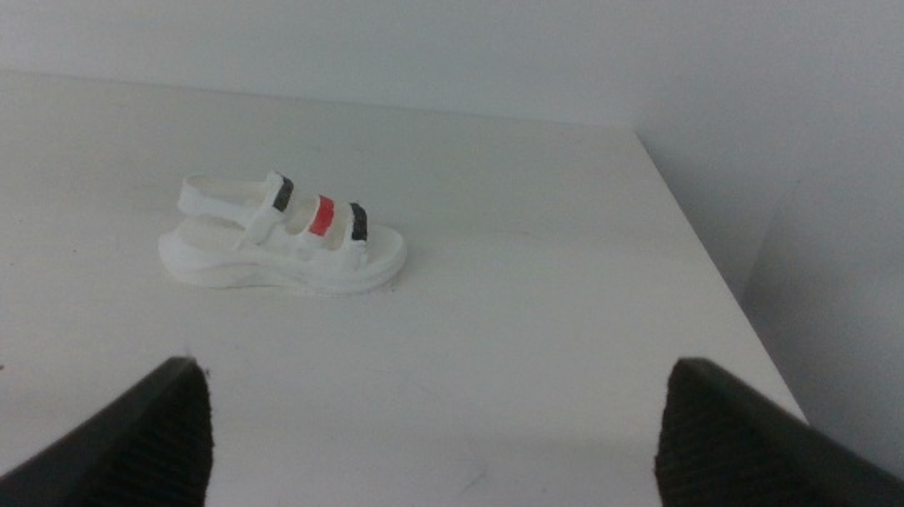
The axial distance from the jaws to the shoe seen at [284, 234] is 0.28 m.
To reach the shoe seen at [284, 234], the hand has to go left.
